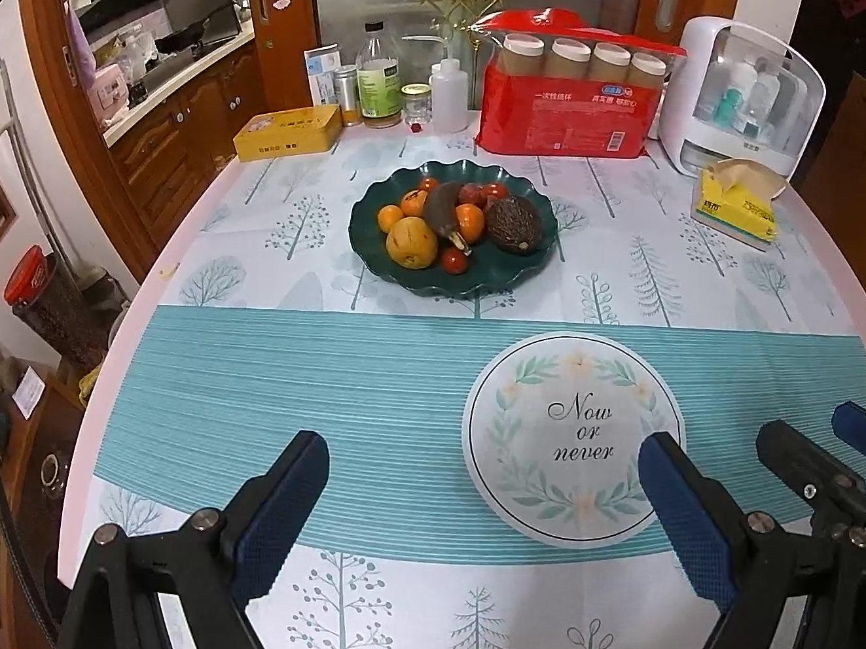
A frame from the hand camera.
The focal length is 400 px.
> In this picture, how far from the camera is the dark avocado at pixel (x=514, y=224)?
40.2 cm
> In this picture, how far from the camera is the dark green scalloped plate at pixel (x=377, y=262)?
40.6 cm
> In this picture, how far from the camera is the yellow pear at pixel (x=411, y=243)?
38.8 cm
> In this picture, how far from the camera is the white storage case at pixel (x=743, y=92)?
50.2 cm
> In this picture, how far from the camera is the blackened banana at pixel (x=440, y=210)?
38.9 cm
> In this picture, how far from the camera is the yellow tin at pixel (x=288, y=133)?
54.9 cm
